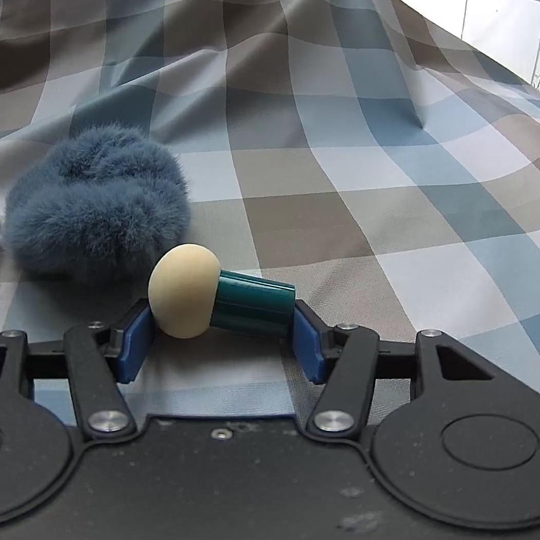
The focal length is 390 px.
Please give distance of the fluffy blue scrunchie at (100, 209) from the teal handle at (249, 304). Round it. Answer in a sentence.
Answer:
Taking depth into account, the fluffy blue scrunchie at (100, 209) and the teal handle at (249, 304) are 0.07 m apart.
What's the grasp width for the teal handle? Round it. Answer in a sentence.
Answer:
For the teal handle, the width is 0.03 m.
